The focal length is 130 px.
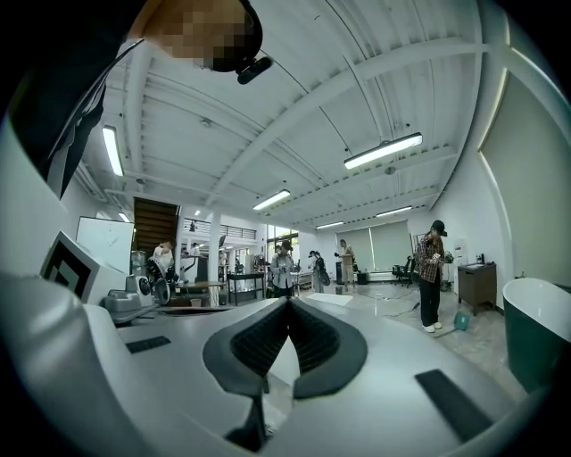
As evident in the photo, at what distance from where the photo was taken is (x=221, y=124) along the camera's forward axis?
55.65 inches

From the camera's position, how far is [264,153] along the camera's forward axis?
2038 millimetres

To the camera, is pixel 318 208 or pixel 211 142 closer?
pixel 211 142

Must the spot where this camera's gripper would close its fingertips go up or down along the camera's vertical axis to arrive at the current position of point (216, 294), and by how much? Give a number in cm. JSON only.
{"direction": "down", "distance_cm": 153.4}

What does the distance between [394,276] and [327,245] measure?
3080mm

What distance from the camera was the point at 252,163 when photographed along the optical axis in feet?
7.390

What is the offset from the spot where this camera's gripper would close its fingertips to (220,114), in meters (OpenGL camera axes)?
(-0.847, 1.512, -1.171)

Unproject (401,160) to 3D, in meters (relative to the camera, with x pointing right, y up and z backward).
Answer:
(2.139, 1.333, -1.931)

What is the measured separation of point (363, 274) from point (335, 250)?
180.8 centimetres

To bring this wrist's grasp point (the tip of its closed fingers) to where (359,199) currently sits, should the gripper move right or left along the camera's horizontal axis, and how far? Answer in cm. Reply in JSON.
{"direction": "right", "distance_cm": 214.7}

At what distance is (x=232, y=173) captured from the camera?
7.203ft

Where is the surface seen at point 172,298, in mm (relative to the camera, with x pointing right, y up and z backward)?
(-2738, -1603, -2391)

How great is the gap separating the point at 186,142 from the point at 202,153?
0.336 m

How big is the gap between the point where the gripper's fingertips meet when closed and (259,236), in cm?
529.7

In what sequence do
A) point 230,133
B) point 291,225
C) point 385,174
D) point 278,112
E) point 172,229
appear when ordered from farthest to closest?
point 291,225
point 172,229
point 385,174
point 230,133
point 278,112

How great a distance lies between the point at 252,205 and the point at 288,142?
8.077 feet

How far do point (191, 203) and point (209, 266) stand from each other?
1771 millimetres

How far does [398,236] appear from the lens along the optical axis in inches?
166.34

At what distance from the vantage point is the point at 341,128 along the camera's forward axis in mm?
1535

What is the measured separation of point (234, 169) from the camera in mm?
2136

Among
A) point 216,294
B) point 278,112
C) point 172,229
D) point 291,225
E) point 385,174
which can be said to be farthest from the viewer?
point 291,225

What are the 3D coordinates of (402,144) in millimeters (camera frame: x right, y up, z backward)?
(1508, 1145, -1278)

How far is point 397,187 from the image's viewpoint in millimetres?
2951

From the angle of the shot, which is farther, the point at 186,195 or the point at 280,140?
the point at 186,195

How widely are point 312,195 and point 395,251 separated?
3.945m

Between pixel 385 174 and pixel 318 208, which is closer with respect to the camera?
pixel 385 174

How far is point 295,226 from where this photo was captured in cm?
503.2
